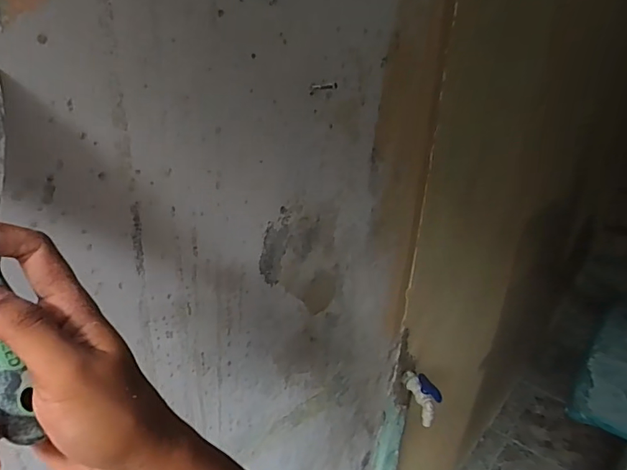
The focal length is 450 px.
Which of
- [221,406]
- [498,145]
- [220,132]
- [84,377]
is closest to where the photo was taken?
[84,377]

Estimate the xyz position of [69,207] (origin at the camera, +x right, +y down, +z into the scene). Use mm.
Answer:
(-176, -20, 324)

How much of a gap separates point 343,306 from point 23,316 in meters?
0.473

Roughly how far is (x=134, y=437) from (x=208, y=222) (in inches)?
9.06

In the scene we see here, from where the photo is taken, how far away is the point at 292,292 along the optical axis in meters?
0.545

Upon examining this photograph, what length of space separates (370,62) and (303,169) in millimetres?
160

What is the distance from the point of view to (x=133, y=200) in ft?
1.181

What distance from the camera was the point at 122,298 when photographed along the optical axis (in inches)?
14.85

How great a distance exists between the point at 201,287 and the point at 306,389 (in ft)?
0.928

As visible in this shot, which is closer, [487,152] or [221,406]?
[221,406]

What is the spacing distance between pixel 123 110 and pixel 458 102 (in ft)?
2.986

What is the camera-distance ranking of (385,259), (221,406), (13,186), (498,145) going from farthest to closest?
(498,145)
(385,259)
(221,406)
(13,186)

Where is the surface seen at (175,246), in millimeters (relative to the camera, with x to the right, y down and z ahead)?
(-123, 10, 403)

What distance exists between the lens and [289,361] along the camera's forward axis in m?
0.589

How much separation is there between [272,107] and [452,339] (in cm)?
82.4

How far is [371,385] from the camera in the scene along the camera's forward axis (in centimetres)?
80.7

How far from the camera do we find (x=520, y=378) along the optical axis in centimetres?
183.7

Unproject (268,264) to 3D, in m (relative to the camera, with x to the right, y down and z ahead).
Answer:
(-0.050, 0.033, 0.503)

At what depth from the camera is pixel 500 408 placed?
5.895ft

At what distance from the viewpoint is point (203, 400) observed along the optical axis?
49.1 cm

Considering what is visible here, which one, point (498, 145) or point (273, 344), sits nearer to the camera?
point (273, 344)

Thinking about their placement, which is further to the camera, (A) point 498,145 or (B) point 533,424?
(B) point 533,424

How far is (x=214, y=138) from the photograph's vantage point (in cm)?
40.0
